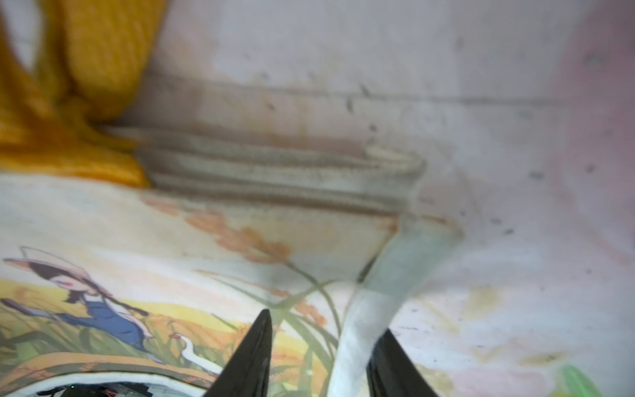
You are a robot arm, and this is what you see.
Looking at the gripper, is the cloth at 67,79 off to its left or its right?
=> left
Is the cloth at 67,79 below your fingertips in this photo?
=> no
